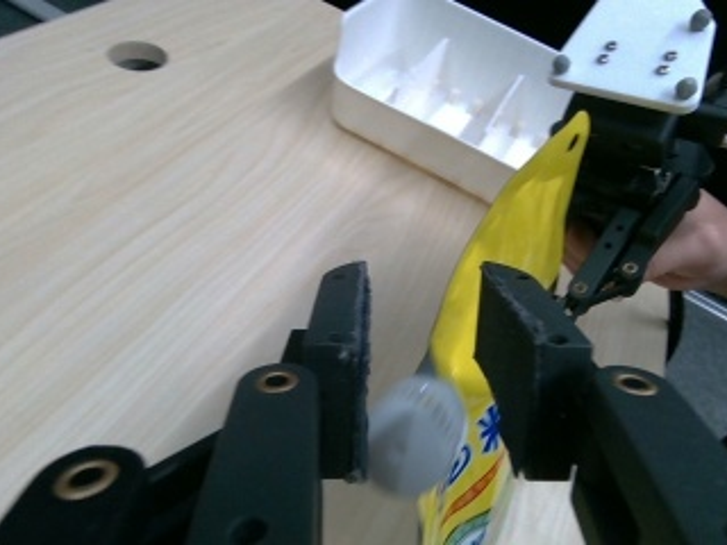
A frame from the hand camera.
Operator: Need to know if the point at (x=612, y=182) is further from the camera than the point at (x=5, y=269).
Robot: No
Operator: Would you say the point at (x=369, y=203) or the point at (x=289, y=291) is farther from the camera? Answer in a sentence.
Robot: The point at (x=369, y=203), it's more distant.
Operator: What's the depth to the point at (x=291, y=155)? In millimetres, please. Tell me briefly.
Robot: Depth: 410 mm.
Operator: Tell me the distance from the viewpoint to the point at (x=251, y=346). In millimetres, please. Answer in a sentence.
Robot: It's 298 mm away.
